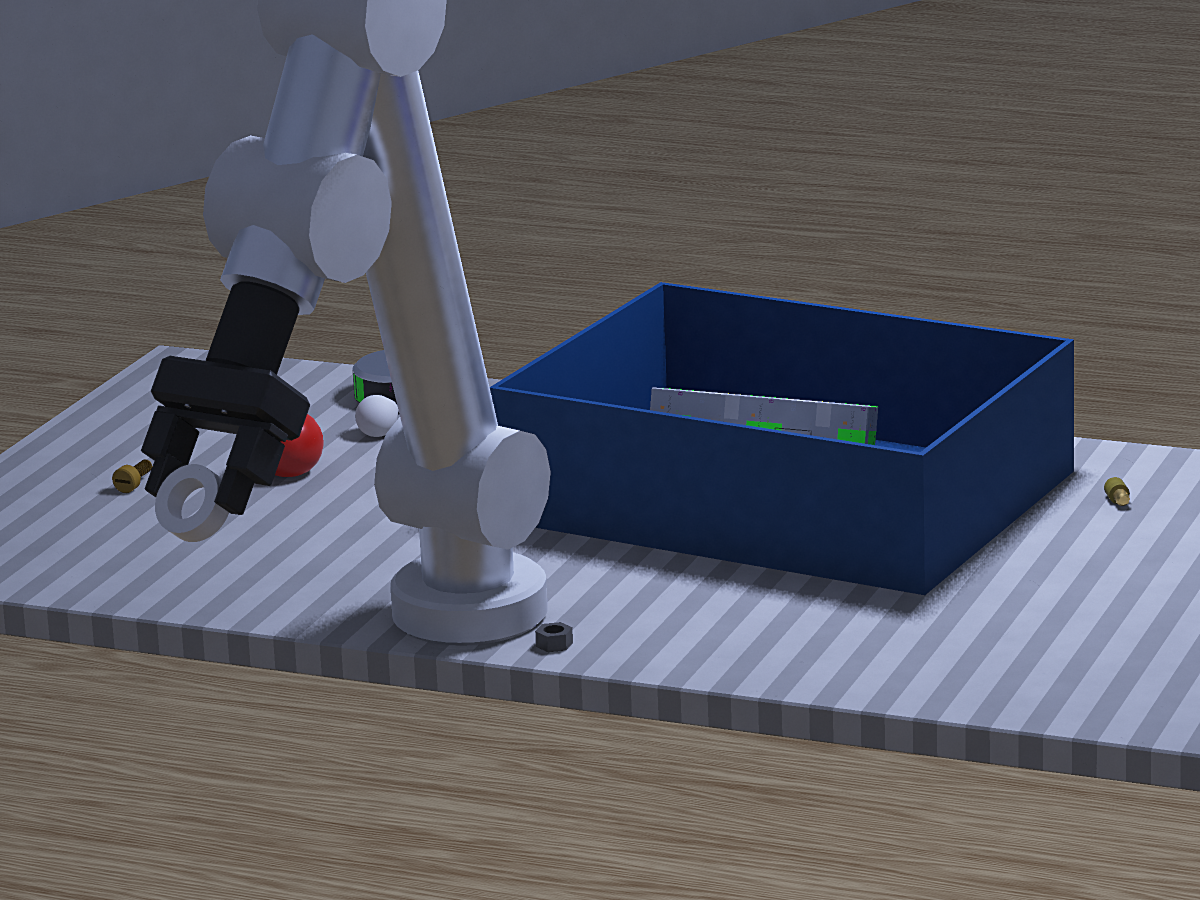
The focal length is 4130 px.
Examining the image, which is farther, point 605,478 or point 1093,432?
point 1093,432

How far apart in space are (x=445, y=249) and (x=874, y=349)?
0.594 meters

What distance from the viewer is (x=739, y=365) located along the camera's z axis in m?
3.675

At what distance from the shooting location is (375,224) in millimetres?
3056

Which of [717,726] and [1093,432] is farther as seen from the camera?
[1093,432]

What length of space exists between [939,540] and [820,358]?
36.0cm

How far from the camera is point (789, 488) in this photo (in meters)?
3.336

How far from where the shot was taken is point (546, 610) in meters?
3.291

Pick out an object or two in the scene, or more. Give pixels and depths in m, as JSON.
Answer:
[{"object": "box", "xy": [773, 413], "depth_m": 3.423}, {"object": "bolt", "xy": [130, 476], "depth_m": 3.580}]

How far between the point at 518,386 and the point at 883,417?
1.133 ft

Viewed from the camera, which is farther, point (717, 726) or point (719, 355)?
point (719, 355)

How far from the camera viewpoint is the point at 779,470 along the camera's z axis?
3335mm

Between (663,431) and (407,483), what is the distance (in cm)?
25.2

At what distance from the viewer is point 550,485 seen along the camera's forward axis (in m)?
3.453

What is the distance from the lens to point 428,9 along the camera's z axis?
303.5 cm

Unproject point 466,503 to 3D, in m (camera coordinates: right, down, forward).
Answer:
(-0.104, 0.041, 3.202)

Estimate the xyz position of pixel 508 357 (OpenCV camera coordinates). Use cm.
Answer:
(-13.5, -13.7, 611.4)

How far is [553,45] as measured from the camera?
743.0 cm
